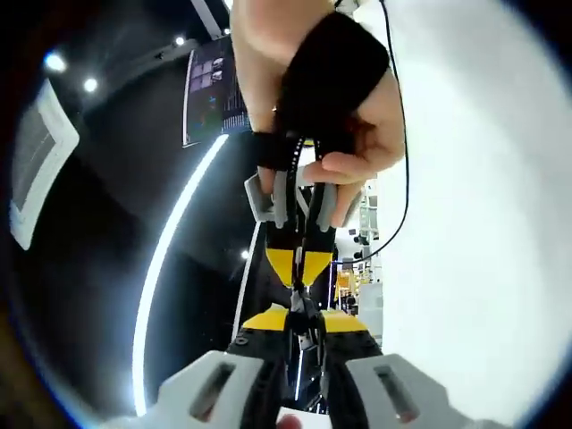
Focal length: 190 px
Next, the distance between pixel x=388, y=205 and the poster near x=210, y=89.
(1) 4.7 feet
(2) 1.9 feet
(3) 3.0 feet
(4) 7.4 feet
(3) 3.0 feet
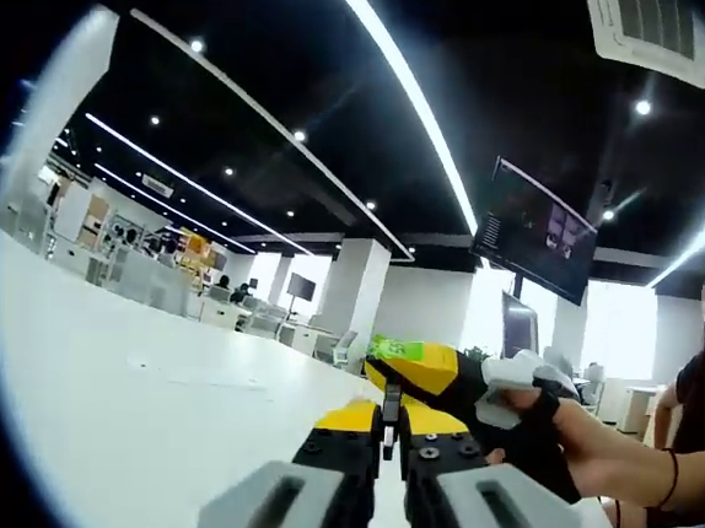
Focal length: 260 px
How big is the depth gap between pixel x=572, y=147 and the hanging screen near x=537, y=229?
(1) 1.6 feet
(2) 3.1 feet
(2) 3.1 feet
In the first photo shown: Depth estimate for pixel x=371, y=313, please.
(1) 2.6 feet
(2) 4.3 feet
(2) 4.3 feet
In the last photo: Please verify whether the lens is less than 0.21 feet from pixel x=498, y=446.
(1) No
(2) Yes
(1) No
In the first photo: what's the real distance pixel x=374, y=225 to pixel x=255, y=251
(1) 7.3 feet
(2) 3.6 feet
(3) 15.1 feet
(1) 7.3 feet
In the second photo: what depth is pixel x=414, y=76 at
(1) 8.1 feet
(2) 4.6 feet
(2) 4.6 feet
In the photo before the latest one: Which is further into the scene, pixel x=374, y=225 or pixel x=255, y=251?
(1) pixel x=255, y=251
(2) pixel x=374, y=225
(1) pixel x=255, y=251
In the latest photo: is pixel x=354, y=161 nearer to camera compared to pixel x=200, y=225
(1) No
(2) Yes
(2) Yes
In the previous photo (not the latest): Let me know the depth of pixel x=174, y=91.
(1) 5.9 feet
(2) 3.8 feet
(1) 5.9 feet
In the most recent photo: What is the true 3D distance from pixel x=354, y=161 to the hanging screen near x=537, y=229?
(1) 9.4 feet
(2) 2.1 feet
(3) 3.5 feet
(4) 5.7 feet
(1) 9.4 feet
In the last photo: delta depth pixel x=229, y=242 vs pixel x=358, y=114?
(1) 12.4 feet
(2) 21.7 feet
(1) 12.4 feet
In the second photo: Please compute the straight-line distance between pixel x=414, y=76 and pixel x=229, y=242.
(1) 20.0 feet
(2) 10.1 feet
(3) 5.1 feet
(1) 20.0 feet
